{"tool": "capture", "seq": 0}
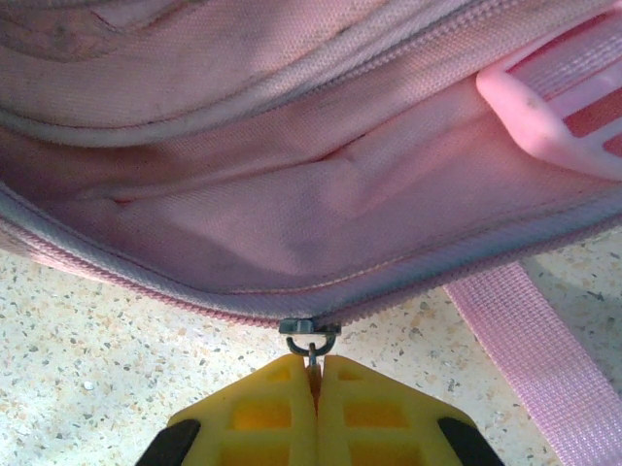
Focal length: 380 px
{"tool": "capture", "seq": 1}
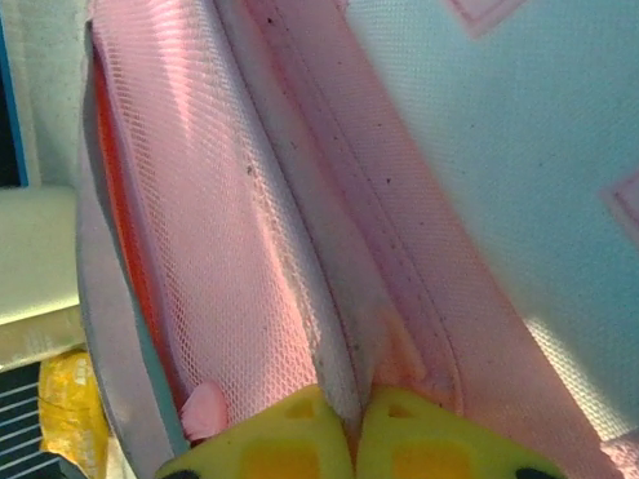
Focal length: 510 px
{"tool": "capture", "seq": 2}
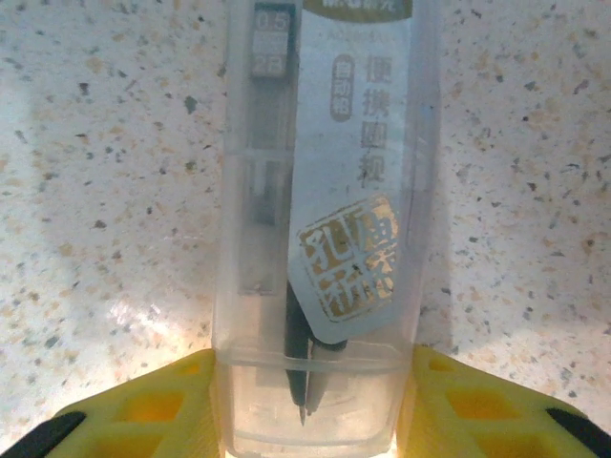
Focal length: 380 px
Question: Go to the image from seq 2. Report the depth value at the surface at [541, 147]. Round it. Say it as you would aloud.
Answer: four inches

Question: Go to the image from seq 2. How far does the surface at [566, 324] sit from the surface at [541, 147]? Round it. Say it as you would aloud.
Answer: two inches

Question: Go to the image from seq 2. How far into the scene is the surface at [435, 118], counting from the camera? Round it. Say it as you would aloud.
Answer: four inches

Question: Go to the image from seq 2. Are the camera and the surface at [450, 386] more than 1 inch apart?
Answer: yep

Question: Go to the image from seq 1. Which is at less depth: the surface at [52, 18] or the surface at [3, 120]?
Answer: the surface at [52, 18]

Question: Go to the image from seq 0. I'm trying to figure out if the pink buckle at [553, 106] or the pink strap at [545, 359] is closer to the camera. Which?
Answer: the pink buckle

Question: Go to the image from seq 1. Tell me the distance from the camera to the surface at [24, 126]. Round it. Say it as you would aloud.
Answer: twenty-four inches

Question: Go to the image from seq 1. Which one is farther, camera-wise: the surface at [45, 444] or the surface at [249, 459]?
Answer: the surface at [45, 444]

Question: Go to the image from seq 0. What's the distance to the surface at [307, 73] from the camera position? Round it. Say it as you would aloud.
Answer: four inches

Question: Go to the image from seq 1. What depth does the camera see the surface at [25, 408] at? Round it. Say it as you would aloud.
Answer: twenty-seven inches

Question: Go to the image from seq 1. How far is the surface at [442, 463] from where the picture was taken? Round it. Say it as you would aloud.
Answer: three inches

